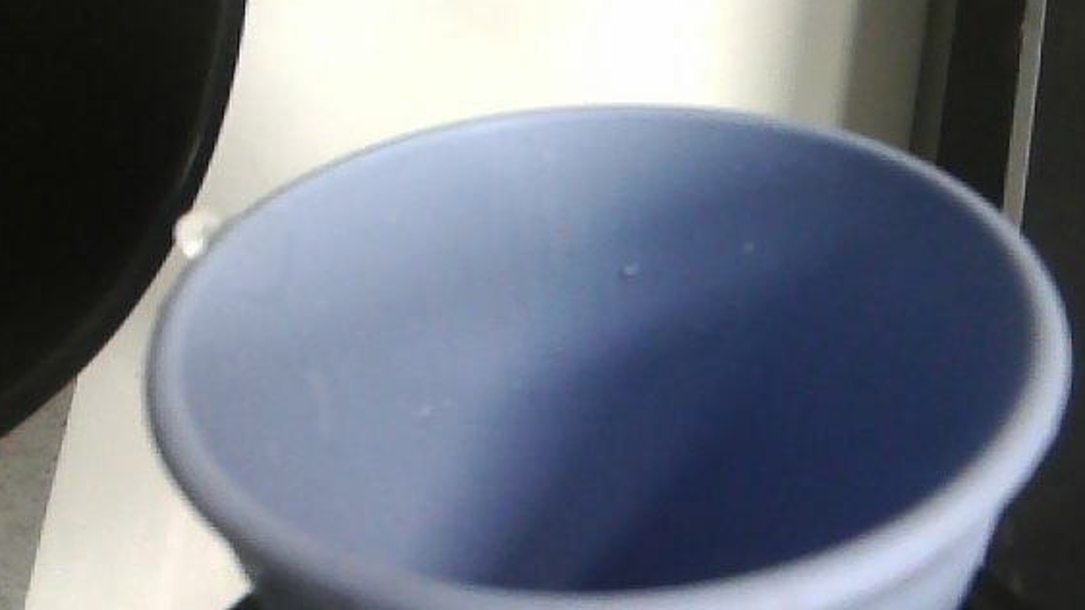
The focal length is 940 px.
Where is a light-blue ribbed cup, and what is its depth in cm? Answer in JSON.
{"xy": [609, 435], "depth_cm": 14.0}
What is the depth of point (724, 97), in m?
0.380
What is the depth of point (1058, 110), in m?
0.334
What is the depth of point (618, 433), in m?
0.140
